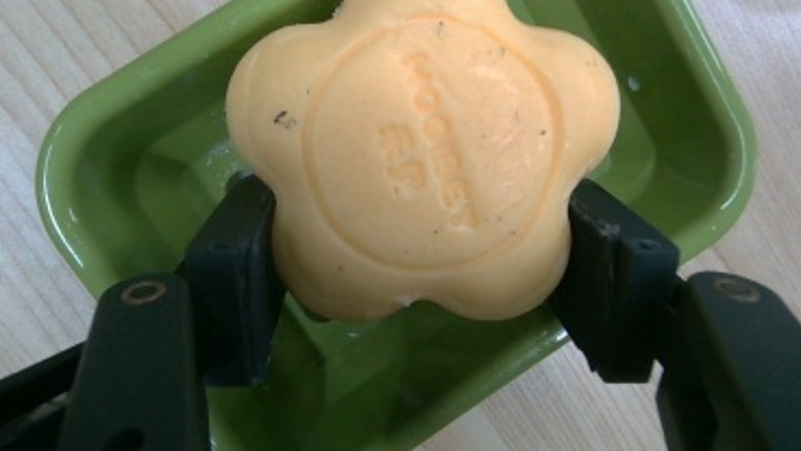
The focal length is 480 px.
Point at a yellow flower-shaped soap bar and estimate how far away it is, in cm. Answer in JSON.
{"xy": [425, 112], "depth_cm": 5.5}
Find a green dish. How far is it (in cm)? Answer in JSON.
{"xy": [373, 380], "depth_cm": 10.7}
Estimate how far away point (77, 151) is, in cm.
8.1
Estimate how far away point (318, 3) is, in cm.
8.6
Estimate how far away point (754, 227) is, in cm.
13.9
